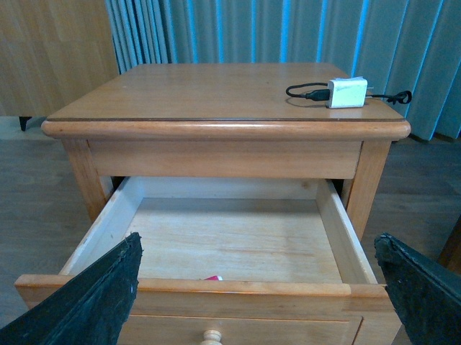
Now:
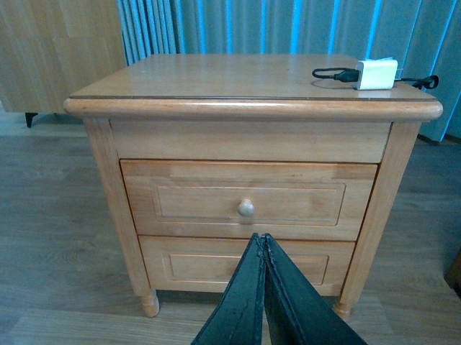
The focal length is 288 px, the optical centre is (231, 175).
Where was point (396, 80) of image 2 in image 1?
[367, 97]
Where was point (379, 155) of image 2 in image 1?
[352, 172]
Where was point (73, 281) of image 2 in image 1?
hidden
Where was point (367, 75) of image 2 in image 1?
[338, 94]
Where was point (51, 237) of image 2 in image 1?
[44, 243]
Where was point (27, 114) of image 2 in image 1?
[21, 118]
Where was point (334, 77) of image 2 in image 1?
[306, 96]
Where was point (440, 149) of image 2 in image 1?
[429, 148]
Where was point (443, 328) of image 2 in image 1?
hidden
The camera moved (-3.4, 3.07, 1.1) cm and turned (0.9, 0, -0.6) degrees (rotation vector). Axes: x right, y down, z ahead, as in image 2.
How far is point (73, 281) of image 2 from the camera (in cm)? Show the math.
In image 1: hidden, so can't triangulate
Depth ≈ 72.2 cm
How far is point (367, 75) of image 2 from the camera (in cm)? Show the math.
In image 1: (338, 94)
Lens distortion: small
Without the rotation = (338, 94) rotated by (-0.9, 0, 0.6) degrees = (338, 100)
Shift in x = 338 - 367 = -29 px
Pixels from centre = 338 - 231 = 107 px
Depth = (focal length × move right - pixels from centre × move ahead) / shift = (288 × (-3.4) - 107 × 1.1) / (-29) = (-979.2 - 117.7) / (-29) = -1096.9 / (-29) = 37.8 cm
